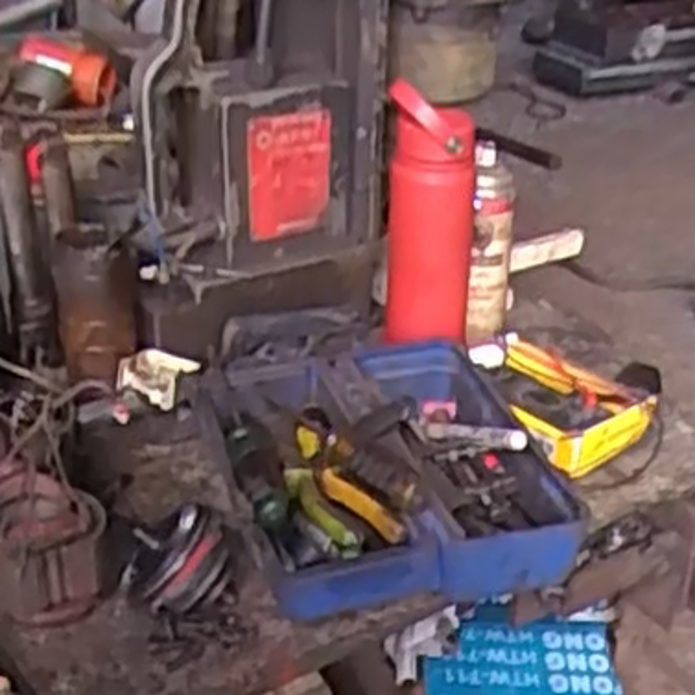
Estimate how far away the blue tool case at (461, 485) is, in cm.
93.9
